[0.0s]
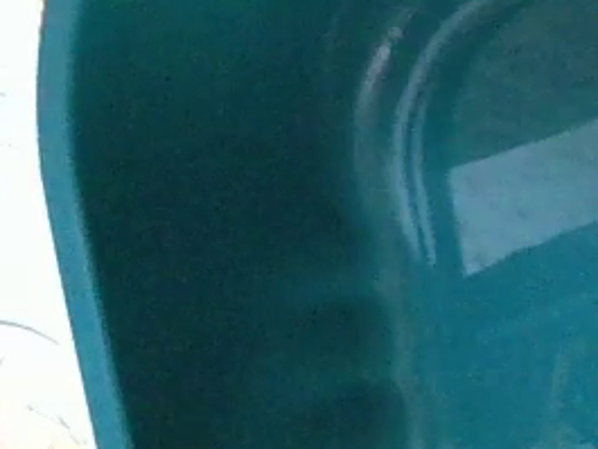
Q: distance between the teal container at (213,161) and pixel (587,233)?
0.060m.
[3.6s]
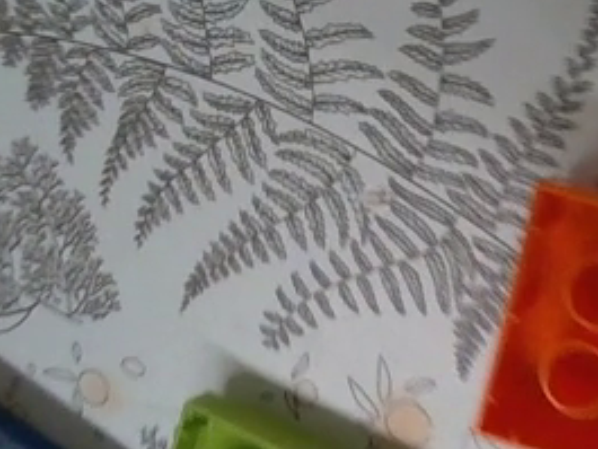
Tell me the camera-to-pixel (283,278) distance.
0.196m.
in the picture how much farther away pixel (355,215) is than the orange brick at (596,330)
0.042m.
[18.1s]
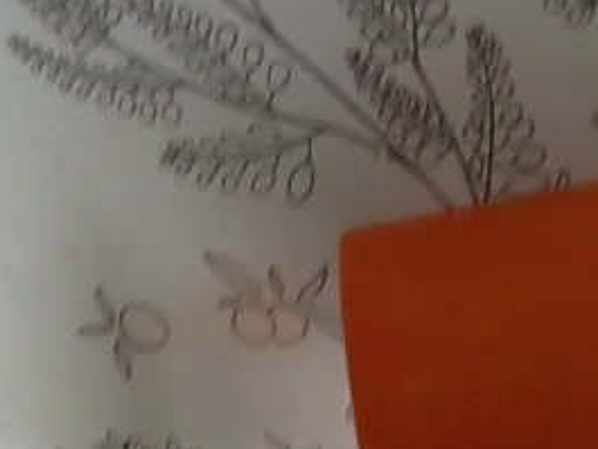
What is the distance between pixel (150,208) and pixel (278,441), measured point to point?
0.033m.
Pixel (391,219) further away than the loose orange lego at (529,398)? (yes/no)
Yes.
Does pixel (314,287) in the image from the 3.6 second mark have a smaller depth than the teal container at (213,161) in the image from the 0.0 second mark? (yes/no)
No.
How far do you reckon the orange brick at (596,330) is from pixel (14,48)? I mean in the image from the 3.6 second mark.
0.149m.
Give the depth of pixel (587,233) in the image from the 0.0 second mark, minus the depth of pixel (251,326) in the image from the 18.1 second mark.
0.035m.
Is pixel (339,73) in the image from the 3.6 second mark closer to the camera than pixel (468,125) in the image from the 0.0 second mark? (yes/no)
No.
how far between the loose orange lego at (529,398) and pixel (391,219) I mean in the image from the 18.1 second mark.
0.029m.
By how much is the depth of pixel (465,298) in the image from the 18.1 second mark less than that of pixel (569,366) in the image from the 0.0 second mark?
0.057m.
